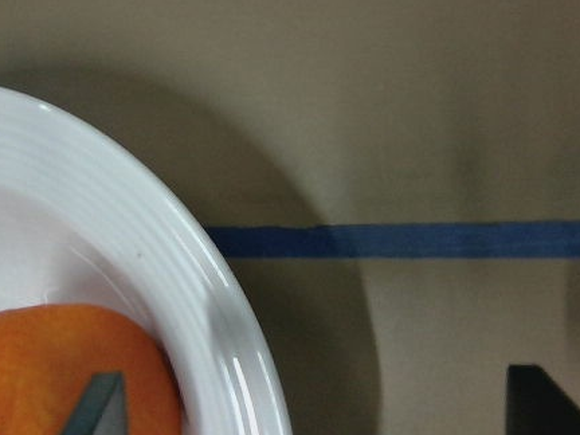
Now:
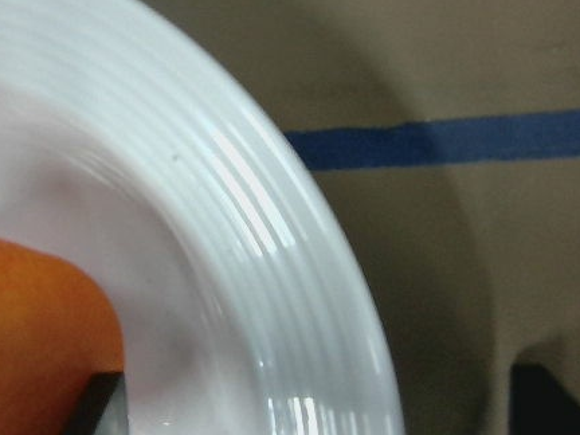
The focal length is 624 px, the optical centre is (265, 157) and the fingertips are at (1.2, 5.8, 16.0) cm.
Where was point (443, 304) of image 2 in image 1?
[344, 358]
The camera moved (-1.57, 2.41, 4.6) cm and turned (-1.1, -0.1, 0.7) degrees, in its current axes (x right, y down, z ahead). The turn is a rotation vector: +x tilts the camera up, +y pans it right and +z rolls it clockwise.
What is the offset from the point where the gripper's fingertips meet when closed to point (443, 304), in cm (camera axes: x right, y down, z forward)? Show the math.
Same point in image 1: (344, 358)
Lens distortion: small
Without the rotation = (344, 358) rotated by (1.1, 0.1, -0.7) degrees = (347, 344)
Shift in x = 347 − 443 = -96 px
Pixels from centre = 347 − 265 = 82 px
Depth = (focal length × move right − pixels from centre × move ahead) / shift = (624 × (-1.57) − 82 × 4.6) / (-96) = (-979.68 − 377.2) / (-96) = -1356.88 / (-96) = 14.1 cm
Right of the camera = (x − centre x) × depth / focal length = (443 − 265) × 14.1 / 624 = 4.0 cm
Down from the camera = (y − centre y) × depth / focal length = (304 − 157) × 14.1 / 624 = 3.3 cm
From the fingertips = (right, down, depth) − fingertips = (4.0, 3.3, 14.1) − (1.2, 5.8, 16.0) = (2.8, -2.5, -1.9) cm
Between the fingers? no
